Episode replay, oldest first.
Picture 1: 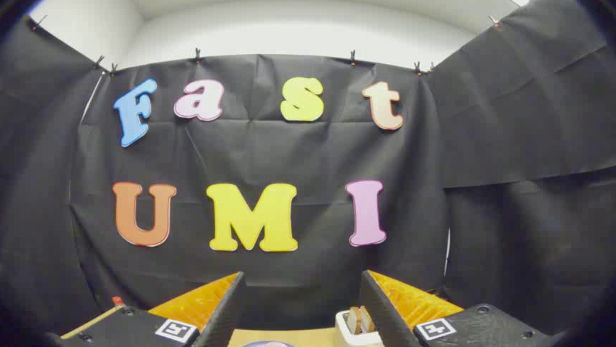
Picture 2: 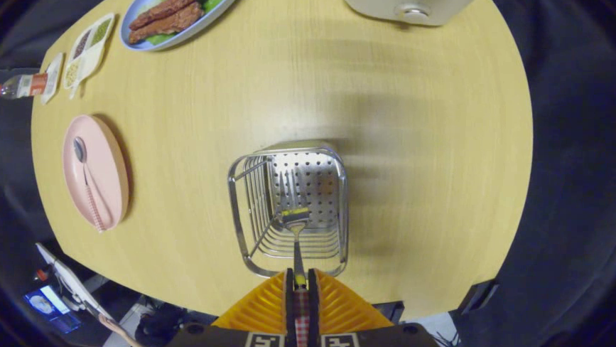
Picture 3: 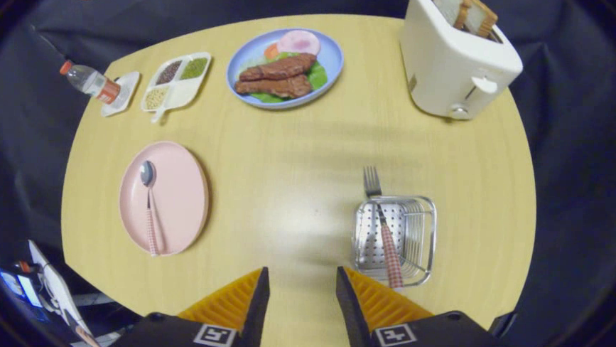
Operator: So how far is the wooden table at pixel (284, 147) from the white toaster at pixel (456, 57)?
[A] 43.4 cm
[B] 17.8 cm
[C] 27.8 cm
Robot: [C] 27.8 cm
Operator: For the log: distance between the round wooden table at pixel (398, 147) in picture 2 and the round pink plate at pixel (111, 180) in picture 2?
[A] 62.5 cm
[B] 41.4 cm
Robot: [B] 41.4 cm
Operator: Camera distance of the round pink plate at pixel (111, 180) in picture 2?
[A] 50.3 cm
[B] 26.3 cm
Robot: [B] 26.3 cm
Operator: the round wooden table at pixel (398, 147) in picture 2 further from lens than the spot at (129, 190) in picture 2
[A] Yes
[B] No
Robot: [B] No
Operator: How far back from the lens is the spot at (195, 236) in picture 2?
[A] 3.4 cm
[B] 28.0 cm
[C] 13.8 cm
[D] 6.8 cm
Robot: [B] 28.0 cm
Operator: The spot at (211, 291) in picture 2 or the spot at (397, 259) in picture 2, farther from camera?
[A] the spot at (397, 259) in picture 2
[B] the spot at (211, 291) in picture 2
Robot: [B] the spot at (211, 291) in picture 2
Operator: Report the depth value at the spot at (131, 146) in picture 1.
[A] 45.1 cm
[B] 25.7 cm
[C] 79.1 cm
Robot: [C] 79.1 cm
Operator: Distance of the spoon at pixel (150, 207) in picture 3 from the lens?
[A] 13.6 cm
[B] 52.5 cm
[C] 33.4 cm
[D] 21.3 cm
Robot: [C] 33.4 cm
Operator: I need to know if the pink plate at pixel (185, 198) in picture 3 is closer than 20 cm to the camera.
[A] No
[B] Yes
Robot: [A] No
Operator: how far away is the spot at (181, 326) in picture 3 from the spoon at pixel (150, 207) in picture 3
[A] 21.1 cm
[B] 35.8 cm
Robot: [B] 35.8 cm
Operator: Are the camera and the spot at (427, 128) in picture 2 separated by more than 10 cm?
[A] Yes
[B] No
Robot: [A] Yes
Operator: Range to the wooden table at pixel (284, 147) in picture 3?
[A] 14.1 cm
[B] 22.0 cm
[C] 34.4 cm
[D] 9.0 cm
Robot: [C] 34.4 cm
